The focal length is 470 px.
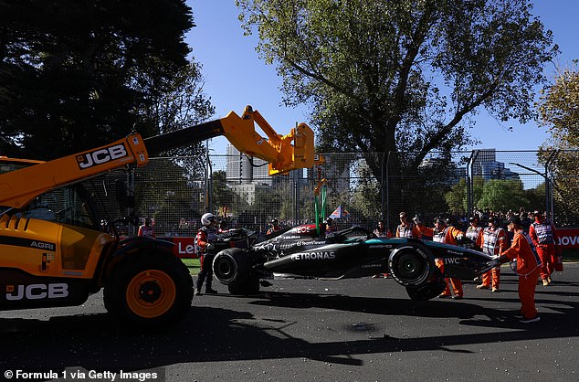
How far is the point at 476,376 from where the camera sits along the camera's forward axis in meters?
4.91

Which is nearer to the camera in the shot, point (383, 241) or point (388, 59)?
point (383, 241)

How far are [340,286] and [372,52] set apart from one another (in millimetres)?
12389

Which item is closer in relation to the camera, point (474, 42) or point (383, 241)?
point (383, 241)

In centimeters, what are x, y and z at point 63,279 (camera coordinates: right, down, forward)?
(-299, 117, 627)

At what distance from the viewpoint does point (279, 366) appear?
5266 millimetres

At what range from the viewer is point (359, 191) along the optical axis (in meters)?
16.6

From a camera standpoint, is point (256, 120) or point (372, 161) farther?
point (372, 161)

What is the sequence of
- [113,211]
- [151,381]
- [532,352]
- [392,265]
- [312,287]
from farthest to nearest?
1. [113,211]
2. [312,287]
3. [392,265]
4. [532,352]
5. [151,381]

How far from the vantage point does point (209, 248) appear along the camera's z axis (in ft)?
33.3

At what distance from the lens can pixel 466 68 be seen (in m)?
20.5

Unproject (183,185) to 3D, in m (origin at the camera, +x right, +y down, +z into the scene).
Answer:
(-3.64, -0.17, 16.22)

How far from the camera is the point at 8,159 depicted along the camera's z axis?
6492mm

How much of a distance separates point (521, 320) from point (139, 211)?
12.9 metres

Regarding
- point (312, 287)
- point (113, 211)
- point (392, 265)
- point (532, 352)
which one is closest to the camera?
point (532, 352)

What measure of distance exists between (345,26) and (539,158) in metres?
9.19

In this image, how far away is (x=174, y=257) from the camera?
22.8 ft

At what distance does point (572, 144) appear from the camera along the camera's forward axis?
24781 millimetres

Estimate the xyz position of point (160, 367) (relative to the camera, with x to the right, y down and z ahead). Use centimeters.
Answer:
(-142, 194, 519)

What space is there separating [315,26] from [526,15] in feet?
30.0

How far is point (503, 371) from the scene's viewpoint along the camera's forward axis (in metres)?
5.05

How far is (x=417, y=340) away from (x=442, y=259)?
7.33 feet

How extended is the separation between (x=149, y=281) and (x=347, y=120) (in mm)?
17186
